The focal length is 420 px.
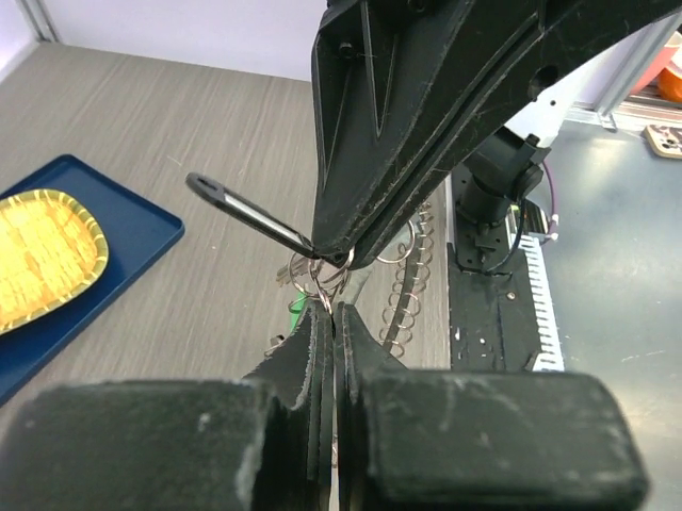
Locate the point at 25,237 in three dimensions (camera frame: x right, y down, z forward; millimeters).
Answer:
(-364, -23, 476)

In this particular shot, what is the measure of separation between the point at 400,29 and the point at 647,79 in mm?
845

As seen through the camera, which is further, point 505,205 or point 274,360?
point 505,205

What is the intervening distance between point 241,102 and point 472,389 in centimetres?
71.2

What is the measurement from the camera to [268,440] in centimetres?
3.5

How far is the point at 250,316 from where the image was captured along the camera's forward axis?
46.2 centimetres

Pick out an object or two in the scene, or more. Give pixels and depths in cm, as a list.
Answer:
- black tag (243,207): 11.9 cm

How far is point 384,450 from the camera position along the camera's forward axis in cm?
3.1

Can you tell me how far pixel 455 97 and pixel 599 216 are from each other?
1.948ft

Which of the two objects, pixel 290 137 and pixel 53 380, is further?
pixel 290 137

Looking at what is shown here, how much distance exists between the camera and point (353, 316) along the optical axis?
0.123 metres

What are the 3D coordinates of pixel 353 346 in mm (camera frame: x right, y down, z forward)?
(3, 21, 98)

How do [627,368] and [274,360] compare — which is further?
[627,368]

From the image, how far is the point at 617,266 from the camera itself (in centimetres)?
54.9

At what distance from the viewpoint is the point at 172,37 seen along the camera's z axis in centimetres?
72.6

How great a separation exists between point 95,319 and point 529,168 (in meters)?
0.496

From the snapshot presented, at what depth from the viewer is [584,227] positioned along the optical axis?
584 mm

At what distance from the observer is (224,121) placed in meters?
0.642
